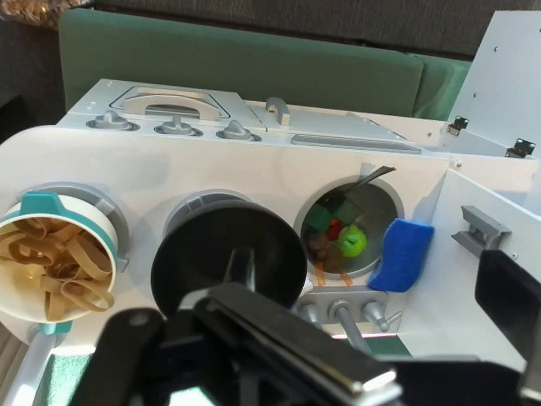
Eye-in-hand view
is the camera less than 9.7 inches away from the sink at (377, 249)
No.

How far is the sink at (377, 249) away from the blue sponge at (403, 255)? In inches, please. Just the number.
1.4

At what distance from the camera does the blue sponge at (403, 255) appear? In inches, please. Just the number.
23.1

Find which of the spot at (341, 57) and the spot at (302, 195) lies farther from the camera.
spot at (341, 57)

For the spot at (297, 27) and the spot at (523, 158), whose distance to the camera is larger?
spot at (297, 27)

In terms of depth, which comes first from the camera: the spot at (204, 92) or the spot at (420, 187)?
spot at (420, 187)

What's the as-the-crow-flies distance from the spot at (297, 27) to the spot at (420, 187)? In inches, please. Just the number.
33.0

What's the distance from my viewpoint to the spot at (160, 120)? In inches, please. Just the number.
20.9

